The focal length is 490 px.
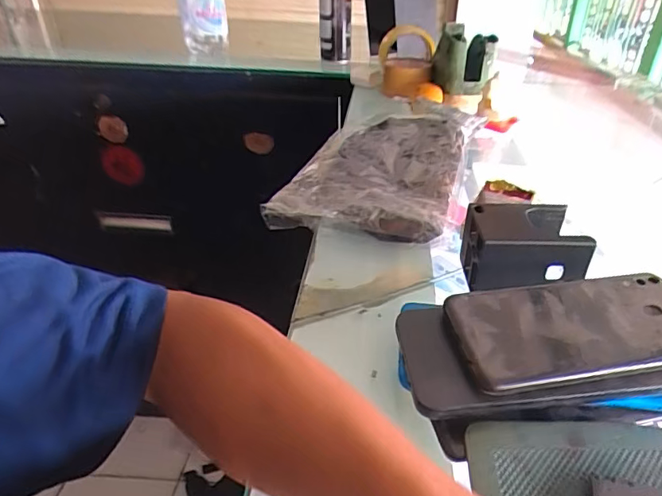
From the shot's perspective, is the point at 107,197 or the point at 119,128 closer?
the point at 119,128

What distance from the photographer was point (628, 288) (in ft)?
0.97

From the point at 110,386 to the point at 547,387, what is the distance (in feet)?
0.77

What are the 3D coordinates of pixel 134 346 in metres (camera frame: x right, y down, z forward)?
(-0.105, 0.053, 0.274)

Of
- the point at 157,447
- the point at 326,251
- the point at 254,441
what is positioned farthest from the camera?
the point at 157,447

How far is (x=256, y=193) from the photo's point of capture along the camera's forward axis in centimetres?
105.3

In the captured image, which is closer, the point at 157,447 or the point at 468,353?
the point at 468,353

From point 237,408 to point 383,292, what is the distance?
16.9cm

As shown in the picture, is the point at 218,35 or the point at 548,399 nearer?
the point at 548,399

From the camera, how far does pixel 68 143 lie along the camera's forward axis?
3.499 ft

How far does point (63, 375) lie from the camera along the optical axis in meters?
0.26

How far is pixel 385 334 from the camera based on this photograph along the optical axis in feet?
1.08

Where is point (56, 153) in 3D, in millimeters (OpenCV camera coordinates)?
(-569, -198, 1073)

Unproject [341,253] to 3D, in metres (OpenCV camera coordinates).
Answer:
(0.010, 0.005, 0.416)

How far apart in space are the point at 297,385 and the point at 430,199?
272mm

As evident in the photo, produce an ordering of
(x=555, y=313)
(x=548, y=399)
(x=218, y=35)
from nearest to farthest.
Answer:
(x=548, y=399)
(x=555, y=313)
(x=218, y=35)

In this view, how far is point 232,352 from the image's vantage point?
0.24 m

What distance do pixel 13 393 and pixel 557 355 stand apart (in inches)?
10.88

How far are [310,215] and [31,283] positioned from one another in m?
0.22

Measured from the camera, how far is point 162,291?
310 mm

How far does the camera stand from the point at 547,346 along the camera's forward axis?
263 mm

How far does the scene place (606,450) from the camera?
0.24 m

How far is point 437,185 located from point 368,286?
0.500 ft
